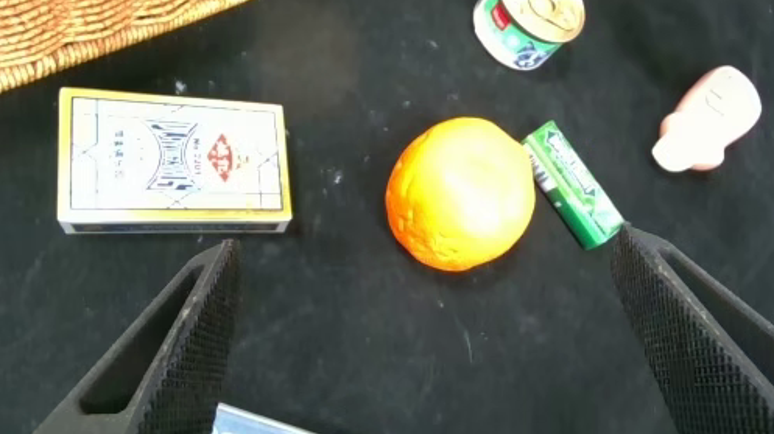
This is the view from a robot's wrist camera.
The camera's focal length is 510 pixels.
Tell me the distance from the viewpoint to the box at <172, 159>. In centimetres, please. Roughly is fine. 22 centimetres
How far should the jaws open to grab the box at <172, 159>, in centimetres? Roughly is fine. 6 centimetres
